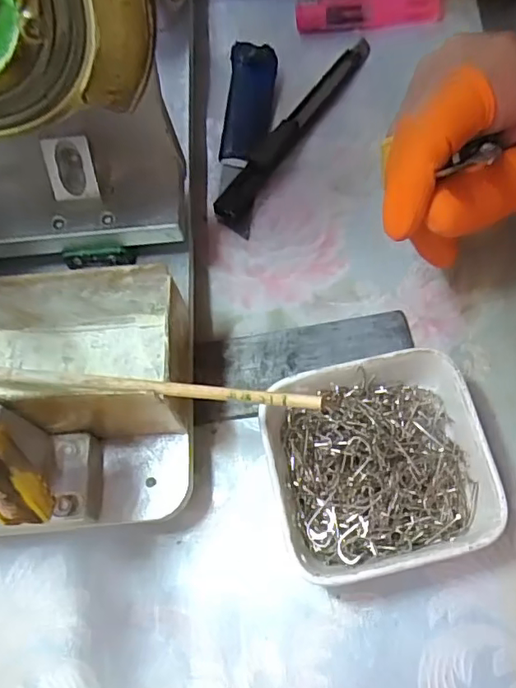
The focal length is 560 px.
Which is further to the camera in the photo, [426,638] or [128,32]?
[426,638]

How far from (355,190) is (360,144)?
0.03 m

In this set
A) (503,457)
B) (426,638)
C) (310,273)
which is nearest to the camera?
(426,638)

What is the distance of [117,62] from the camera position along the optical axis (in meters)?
0.17

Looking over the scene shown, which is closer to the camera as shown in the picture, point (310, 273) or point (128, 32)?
point (128, 32)

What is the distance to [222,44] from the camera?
0.36 m

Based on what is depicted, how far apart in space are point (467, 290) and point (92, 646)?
220mm

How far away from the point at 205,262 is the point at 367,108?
0.12 meters

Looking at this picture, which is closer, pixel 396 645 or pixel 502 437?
pixel 396 645

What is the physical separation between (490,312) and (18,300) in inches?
7.69

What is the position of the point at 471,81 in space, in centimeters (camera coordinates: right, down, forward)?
(7.0, -8.2, 18.9)

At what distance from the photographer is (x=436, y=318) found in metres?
0.25

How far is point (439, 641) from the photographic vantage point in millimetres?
188

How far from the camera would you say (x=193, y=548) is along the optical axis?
0.22 m

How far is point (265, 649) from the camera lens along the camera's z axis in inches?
7.80

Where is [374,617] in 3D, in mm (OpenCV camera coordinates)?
(45, 106, 196)

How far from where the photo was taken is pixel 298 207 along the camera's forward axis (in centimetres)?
28.7

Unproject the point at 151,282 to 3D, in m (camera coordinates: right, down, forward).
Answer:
(-0.037, -0.020, 0.224)

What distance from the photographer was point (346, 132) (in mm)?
305

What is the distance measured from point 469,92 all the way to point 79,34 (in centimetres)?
11.5

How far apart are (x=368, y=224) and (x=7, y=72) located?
0.522 feet

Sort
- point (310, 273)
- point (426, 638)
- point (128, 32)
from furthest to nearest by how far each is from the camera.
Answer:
point (310, 273) > point (426, 638) > point (128, 32)

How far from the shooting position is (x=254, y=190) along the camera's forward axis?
0.29m
